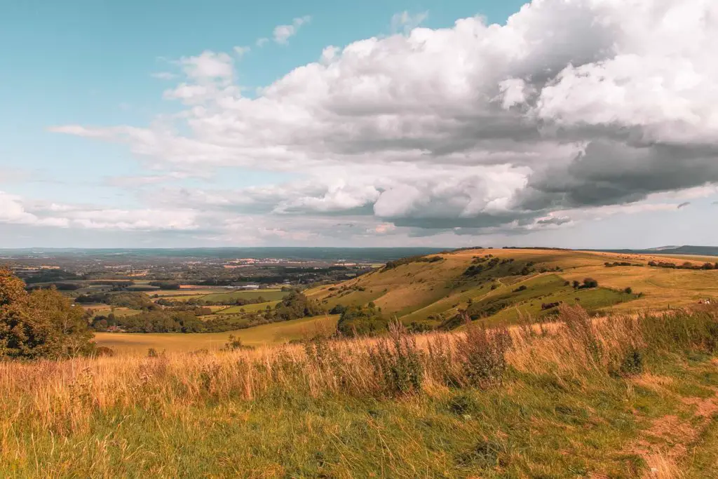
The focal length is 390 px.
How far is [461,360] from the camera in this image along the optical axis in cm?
941

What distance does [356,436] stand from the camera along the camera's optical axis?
20.2 feet

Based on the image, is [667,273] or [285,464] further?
[667,273]

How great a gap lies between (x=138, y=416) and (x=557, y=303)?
4472 centimetres

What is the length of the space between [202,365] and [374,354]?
4.60 metres

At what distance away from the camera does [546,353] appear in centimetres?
1090

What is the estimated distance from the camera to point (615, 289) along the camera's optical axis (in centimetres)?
4553

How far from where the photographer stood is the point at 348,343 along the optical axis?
11.5 metres

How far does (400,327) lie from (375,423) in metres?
3.82

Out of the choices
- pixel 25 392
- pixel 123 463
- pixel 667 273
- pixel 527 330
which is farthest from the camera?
pixel 667 273

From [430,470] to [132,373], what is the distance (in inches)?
307

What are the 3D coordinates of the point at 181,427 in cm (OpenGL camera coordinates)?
(-309, -328, -678)

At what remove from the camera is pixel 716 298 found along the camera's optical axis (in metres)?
27.3

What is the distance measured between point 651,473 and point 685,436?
193 cm

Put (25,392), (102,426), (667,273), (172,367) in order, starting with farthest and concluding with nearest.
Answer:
(667,273), (172,367), (25,392), (102,426)

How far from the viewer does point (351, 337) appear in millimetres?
13516

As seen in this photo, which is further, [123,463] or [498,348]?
[498,348]

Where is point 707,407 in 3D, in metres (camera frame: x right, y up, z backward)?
(6.66, -3.21, -7.41)

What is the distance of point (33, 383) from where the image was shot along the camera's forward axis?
864cm

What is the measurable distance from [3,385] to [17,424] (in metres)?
3.11

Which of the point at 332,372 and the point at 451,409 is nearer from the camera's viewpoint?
the point at 451,409

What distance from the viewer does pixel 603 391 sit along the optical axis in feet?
26.9

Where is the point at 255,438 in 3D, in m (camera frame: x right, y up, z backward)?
(-1.68, -3.23, -6.30)
